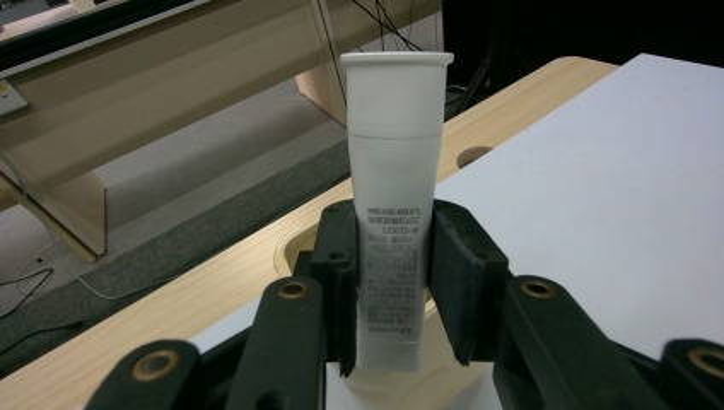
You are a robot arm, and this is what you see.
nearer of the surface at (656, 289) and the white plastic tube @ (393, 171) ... The white plastic tube @ (393, 171).
